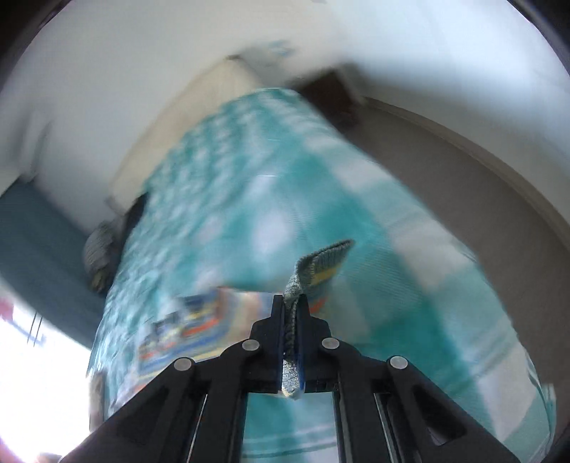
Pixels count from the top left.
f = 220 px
Estimate the distance from the camera to the spot at pixel x=247, y=251.
A. 19cm
B. 5cm
C. 37cm
D. 10cm
C
What distance is the spot at pixel x=290, y=130 from the camera at?
A. 30cm
B. 60cm
C. 43cm
B
i need the depth for the spot at pixel x=384, y=220
A. 49cm
B. 203cm
C. 100cm
D. 24cm
D
The spot at pixel x=244, y=68 from the spot at pixel x=290, y=130, distance?
A. 40cm
B. 104cm
C. 166cm
D. 65cm
B
Estimate how far from the lens the spot at pixel x=307, y=112 is.
A. 304cm
B. 150cm
C. 74cm
C
